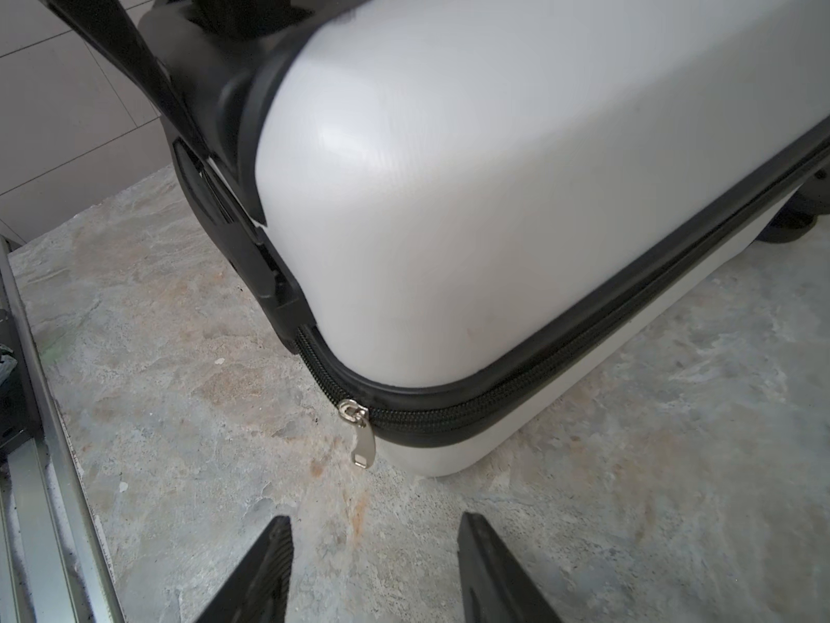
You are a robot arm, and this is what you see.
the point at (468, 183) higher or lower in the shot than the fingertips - higher
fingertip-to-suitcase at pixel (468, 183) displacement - 20 mm to the right, then 79 mm up, then 23 mm forward
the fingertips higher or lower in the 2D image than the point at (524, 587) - higher
